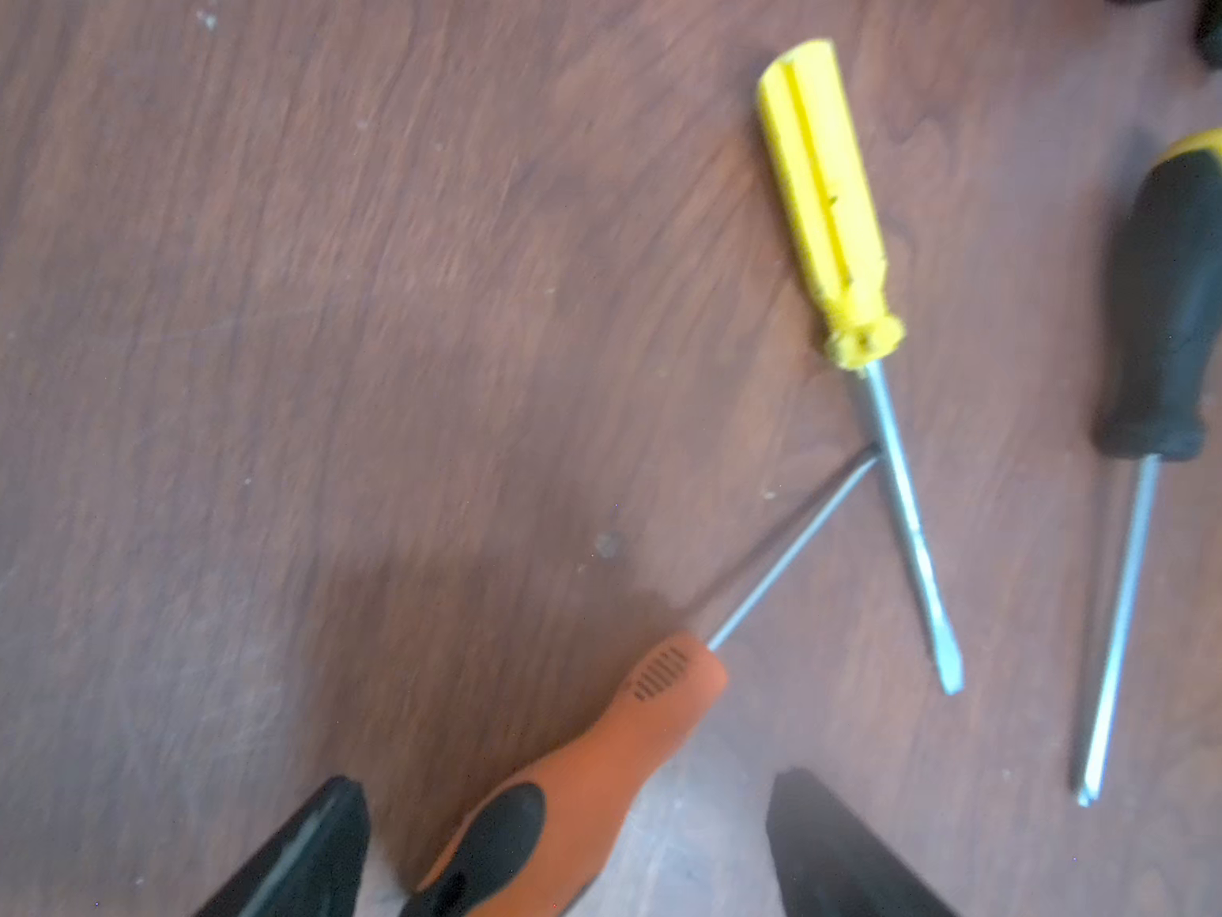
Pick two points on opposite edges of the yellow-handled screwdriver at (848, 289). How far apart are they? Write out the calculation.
True size ≈ 16.3 cm
Opposite edges: (789, 51), (950, 694)
Apparent size = √((950 − 789)² + (694 − 51)²) = 663 px
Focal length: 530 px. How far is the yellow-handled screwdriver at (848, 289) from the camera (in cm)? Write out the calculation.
Depth = focal length × true size / apparent size = 530 × 16.3 / 663 = 13.0 cm
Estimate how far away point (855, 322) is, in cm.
13.0
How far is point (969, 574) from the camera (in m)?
0.156
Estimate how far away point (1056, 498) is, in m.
0.164
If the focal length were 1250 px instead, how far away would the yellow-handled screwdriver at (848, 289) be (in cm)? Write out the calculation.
Depth = focal length × true size / apparent size = 1250 × 16.3 / 663 = 30.7 cm
